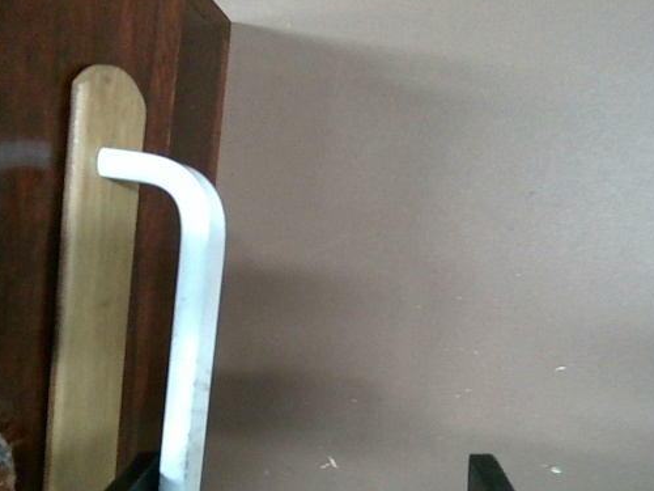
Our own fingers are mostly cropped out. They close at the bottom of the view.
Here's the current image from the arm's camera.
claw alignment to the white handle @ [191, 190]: left 31 mm and up 90 mm
